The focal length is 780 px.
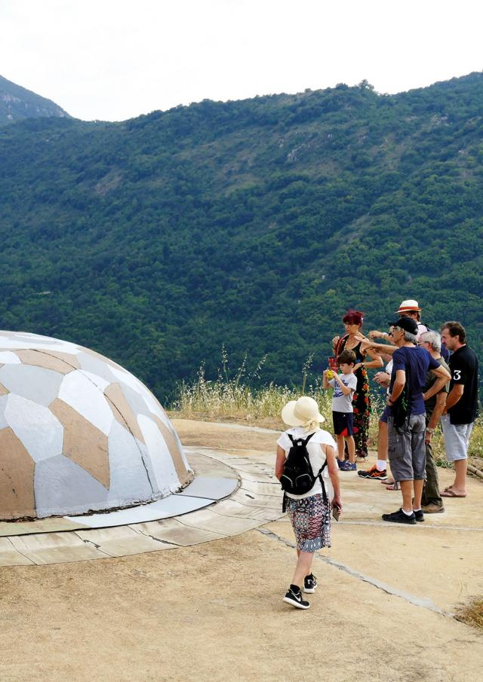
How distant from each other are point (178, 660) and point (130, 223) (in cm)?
5702

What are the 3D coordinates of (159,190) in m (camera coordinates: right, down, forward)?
(-6.57, -12.11, 62.41)

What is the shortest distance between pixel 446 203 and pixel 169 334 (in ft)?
54.6

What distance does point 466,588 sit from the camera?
4926 millimetres

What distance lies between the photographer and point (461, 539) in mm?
6000

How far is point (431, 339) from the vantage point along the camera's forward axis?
7133 mm

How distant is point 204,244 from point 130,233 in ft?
28.1

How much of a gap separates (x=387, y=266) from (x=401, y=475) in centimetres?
3304

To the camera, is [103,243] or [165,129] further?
[165,129]

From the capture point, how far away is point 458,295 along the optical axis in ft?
108

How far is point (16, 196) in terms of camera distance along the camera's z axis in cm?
7019

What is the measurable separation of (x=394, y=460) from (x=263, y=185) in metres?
51.9

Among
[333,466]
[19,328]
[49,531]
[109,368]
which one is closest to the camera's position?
[333,466]

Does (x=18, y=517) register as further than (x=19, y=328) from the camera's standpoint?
No

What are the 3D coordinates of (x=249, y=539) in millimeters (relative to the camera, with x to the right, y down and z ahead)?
(59, 1487, 5805)

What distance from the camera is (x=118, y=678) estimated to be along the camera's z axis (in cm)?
357

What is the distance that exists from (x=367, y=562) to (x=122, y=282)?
145 ft

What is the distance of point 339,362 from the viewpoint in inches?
329

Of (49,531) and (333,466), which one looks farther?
(49,531)

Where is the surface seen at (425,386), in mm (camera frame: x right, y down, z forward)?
(1621, 399, 6863)

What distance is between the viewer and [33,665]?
3.63m

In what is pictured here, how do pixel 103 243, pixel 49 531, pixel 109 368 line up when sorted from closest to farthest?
pixel 49 531
pixel 109 368
pixel 103 243

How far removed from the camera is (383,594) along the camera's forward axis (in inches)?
187
